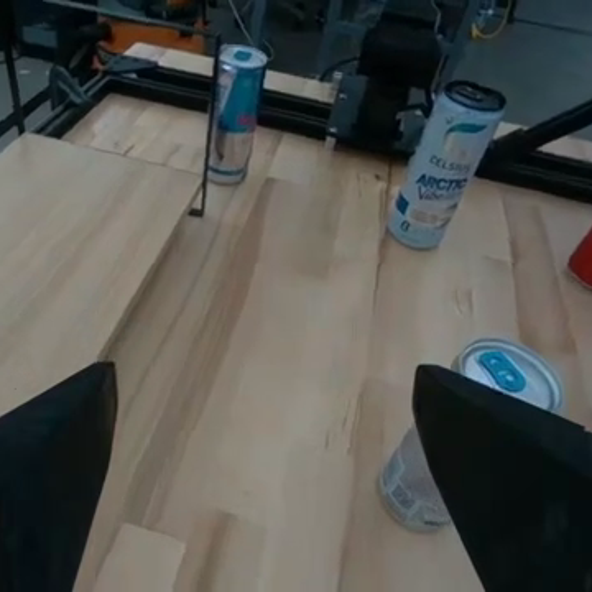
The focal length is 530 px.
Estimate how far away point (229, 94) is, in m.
0.537
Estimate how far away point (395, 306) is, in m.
0.495
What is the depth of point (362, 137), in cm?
68.0
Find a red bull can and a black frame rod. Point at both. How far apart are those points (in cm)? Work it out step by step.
Red bull can: at (244, 60), depth ≈ 52.8 cm
Black frame rod: at (546, 134), depth ≈ 62.3 cm
Offset across the image ≈ 36.2 cm
Depth offset = 62.3 - 52.8 = 9.5 cm
Total distance = √(offset across the image² + depth offset²) = √(36.2² + 9.5²) = 37.4 cm
